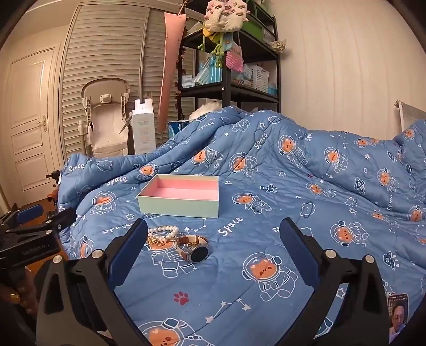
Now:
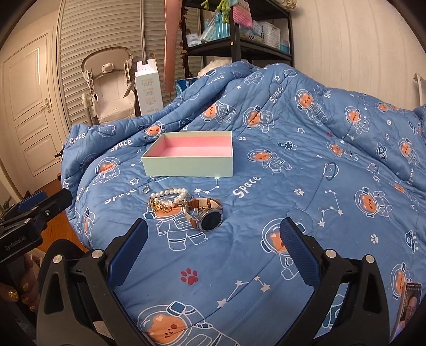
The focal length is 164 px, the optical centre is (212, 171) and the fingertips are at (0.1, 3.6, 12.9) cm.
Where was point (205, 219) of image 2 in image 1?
[194, 253]
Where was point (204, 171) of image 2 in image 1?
[193, 212]
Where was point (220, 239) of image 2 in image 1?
[207, 269]
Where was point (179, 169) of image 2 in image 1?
[171, 209]
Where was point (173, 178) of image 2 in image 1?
[165, 217]
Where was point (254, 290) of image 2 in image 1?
[237, 309]
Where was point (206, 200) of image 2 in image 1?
[194, 237]
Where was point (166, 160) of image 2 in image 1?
[159, 200]
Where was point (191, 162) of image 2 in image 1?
[181, 203]
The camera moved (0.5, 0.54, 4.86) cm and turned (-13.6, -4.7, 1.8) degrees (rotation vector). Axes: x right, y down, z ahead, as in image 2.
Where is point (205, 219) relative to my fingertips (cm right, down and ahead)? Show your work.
In image 1: (194, 253)
Lens distortion: too large to triangulate
Depth by eye ≈ 22.6 cm
Right of the camera ≈ -1.0 cm
Down from the camera ≈ 6.8 cm
Offset = (right, down, depth) - fingertips = (-1.0, 6.8, 22.6) - (0.1, 3.6, 12.9) = (-1.1, 3.2, 9.7) cm
Would the fingertips close on that exact spot? no
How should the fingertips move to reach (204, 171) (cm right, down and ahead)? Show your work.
In image 1: (193, 212)
Lens distortion: small
Corrected for the turn = (193, 212) rotated by (13.6, 4.7, -1.8) degrees = (208, 172)
Shift in x = 208 - 204 = 4 px, too small to triangulate
Depth by eye ≈ 33.9 cm
Right of the camera = (x - centre x) × depth / focal length = (204 - 212) × 33.9 / 164 = -1.7 cm
Down from the camera = (y - centre y) × depth / focal length = (171 - 171) × 33.9 / 164 = 0.0 cm
Offset = (right, down, depth) - fingertips = (-1.7, 0.0, 33.9) - (0.1, 3.6, 12.9) = (-1.8, -3.6, 21.0) cm
Would the fingertips close on that exact spot? no
